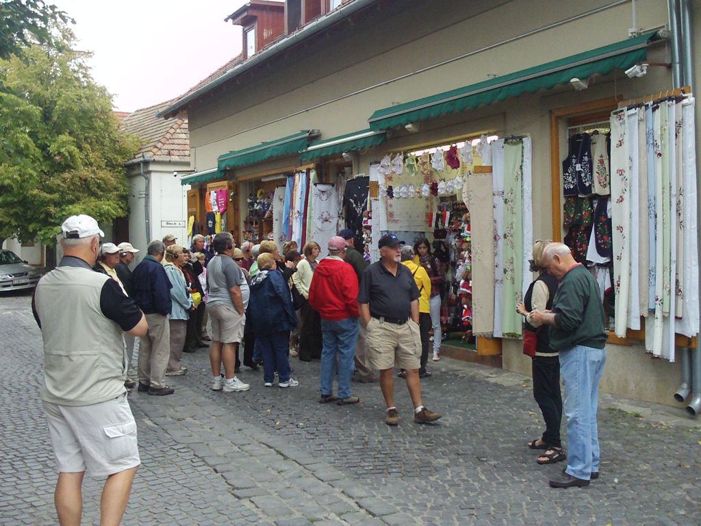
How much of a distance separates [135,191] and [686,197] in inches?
934

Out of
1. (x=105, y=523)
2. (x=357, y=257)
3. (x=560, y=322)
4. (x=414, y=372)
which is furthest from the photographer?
(x=357, y=257)

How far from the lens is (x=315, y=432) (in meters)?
6.86

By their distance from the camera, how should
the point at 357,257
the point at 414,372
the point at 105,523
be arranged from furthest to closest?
the point at 357,257 > the point at 414,372 > the point at 105,523

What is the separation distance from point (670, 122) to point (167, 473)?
579cm

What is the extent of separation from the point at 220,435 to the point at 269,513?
81.8 inches

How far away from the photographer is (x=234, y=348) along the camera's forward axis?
28.5 feet

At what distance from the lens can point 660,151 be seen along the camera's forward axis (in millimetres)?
7270

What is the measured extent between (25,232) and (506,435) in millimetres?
23177

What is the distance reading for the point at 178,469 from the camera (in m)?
5.82

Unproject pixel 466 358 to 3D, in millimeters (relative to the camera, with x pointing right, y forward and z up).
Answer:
(1666, 10219, -1371)

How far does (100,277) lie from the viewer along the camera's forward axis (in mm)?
3879

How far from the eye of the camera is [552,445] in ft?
19.5

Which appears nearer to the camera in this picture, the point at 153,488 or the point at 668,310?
the point at 153,488

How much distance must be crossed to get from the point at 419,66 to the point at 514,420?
6013mm

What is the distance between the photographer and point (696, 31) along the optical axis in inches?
279

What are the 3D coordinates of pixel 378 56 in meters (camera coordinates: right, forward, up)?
(0.48, 11.94, 3.46)

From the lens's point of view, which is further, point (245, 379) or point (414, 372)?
point (245, 379)

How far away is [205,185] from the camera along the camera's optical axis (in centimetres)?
1934

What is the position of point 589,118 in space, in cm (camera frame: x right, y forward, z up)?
(286, 852, 172)

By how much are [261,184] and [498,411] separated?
35.2ft

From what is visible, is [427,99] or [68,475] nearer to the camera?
[68,475]

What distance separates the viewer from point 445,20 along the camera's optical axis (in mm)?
10391
